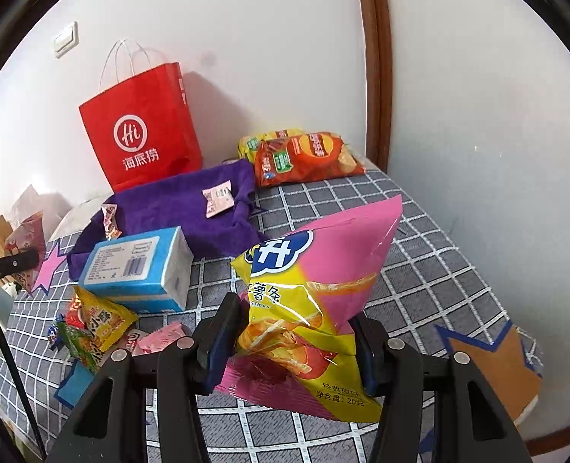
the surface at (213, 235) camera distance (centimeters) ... 28.0
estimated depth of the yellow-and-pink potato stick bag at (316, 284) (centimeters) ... 7.9
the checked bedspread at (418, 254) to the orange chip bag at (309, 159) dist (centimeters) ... 24.6
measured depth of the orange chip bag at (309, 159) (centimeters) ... 40.1
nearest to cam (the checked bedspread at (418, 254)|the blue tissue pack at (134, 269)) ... blue tissue pack
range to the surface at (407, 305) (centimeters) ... 20.8
